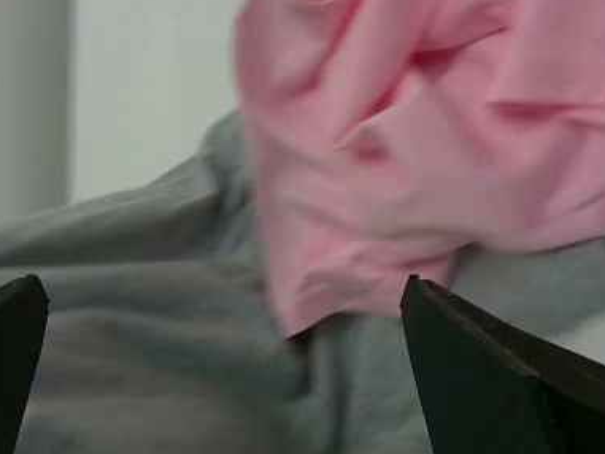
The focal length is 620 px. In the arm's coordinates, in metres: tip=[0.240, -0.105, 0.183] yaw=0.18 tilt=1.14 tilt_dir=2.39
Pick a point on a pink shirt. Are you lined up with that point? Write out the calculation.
Pink shirt: pixel (500, 61)
Going straight down, the gripper lands at: (560, 245)
Gap right in the picture ≈ -0.022 m
Gap up in the picture ≈ 0.076 m
Picture right, in the arm's axes = (cos(yaw), sin(yaw)) = (cos(0.18), sin(0.18)) = (0.984, 0.179)
Picture up, in the arm's axes = (-sin(yaw), cos(yaw)) = (-0.179, 0.984)
Move = gap right * picture right + gap up * picture up = -0.022 * (0.984, 0.179) + 0.076 * (-0.179, 0.984) = (-0.035, 0.071) m
Target = tip + move = (0.240, -0.105) + (-0.035, 0.071) = (0.205, -0.034) m
Distance to move = sqrt((-0.035)^2 + 0.071^2) = 0.079 m
Lined up (within 0.02 m)? 0.079 >= 0.02, so no
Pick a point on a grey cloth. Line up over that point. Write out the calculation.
Grey cloth: pixel (197, 446)
Going straight down, the gripper lands at: (560, 245)
Gap right in the picture ≈ -0.135 m
Gap up in the picture ≈ -0.106 m
Picture right, in the arm's axes = (cos(yaw), sin(yaw)) = (cos(0.18), sin(0.18)) = (0.984, 0.179)
Picture up, in the arm's axes = (-sin(yaw), cos(yaw)) = (-0.179, 0.984)
Move = gap right * picture right + gap up * picture up = -0.135 * (0.984, 0.179) + (-0.106) * (-0.179, 0.984) = (-0.114, -0.128) m
Target = tip + move = (0.240, -0.105) + (-0.114, -0.128) = (0.126, -0.233) m
Distance to move = sqrt((-0.114)^2 + (-0.128)^2) = 0.171 m
Lined up before the move (within 0.02 m)? 0.171 >= 0.02, so no
